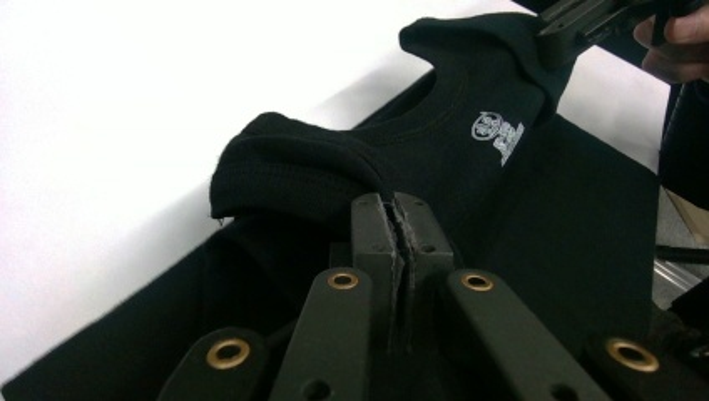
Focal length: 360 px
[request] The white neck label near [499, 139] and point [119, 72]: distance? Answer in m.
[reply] 0.226 meters
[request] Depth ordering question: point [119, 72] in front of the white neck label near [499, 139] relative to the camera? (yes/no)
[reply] No
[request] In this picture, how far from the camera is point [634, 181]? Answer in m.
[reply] 0.289 meters
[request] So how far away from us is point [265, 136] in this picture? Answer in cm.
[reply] 11.4 centimeters
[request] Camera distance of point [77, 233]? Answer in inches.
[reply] 6.3 inches
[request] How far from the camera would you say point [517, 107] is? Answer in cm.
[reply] 18.4 centimeters
